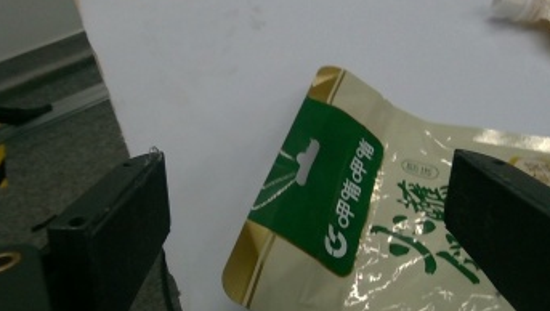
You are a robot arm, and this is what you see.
> What distance separates the spot at pixel 283,170 from the camera in centimeters?
15.0 centimetres
> distance from camera to the spot at pixel 175,127 in centimeters?
21.3 centimetres
> How much more distant from the viewpoint is the spot at pixel 236,173 than the spot at pixel 257,276 in centimeters?
6.2 centimetres
> From this vantage point, how far off is the spot at pixel 55,167 in centimeters?
109.9 centimetres
